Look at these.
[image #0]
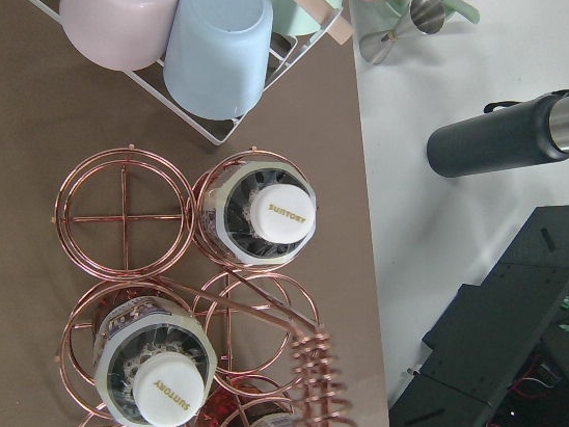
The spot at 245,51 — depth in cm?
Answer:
The camera is separated from the spot at 245,51 by 30.3 cm.
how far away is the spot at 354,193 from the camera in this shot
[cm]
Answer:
The camera sees the spot at 354,193 at a depth of 49.9 cm.
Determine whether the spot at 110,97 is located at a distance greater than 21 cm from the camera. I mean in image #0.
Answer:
Yes
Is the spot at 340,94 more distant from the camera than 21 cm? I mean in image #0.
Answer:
Yes
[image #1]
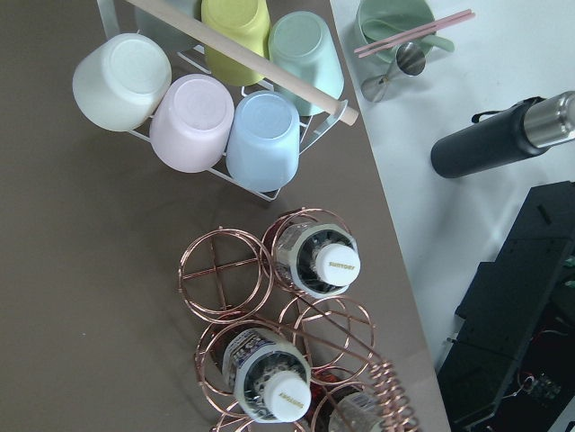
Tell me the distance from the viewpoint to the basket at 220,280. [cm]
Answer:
Along the camera's viewing axis, the basket at 220,280 is 48.9 cm out.
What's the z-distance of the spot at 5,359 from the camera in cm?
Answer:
The distance between the camera and the spot at 5,359 comes out to 43.4 cm.
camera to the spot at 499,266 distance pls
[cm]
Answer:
In this image, the depth of the spot at 499,266 is roughly 67.0 cm.
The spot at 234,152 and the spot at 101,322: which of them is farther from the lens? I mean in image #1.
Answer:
Out of the spot at 234,152 and the spot at 101,322, the one further from the camera is the spot at 101,322.
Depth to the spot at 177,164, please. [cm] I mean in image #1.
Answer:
Looking through the camera, the spot at 177,164 is about 38.0 cm away.
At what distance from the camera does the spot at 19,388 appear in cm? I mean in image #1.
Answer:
Seen from the camera, the spot at 19,388 lies at a depth of 43.4 cm.
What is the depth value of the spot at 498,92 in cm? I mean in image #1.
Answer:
Measured from the camera, the spot at 498,92 is 71.3 cm away.
